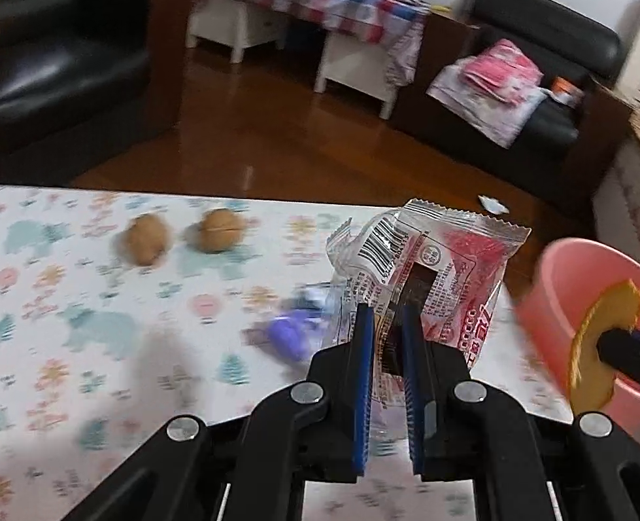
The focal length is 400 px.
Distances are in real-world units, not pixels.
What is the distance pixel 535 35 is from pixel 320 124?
3.682 feet

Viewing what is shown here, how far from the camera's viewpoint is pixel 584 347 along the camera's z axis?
15.4 centimetres

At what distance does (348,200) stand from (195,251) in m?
0.979

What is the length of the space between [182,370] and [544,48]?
200.3 cm

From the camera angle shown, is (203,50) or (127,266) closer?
(127,266)

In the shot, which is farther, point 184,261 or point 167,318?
point 184,261

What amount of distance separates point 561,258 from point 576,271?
45mm

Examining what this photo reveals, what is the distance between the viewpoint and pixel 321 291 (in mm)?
289

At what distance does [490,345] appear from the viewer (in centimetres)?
30.5

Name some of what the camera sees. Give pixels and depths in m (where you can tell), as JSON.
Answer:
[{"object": "red-and-clear snack wrapper", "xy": [446, 269]}, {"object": "patterned table", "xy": [34, 360]}, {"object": "purple wrapper", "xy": [292, 334], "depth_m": 0.263}]

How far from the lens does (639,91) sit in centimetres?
140.6

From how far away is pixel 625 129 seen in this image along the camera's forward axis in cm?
113.5

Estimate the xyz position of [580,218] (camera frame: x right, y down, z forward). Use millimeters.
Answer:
(1073, -155, 1416)

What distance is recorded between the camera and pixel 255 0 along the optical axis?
1632 millimetres

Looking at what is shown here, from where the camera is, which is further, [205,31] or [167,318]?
[205,31]

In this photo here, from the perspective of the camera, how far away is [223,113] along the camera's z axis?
4.990 ft

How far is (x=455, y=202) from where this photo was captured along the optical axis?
4.430 feet

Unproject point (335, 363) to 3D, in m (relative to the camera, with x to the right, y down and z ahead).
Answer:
(0.003, 0.025, 0.098)
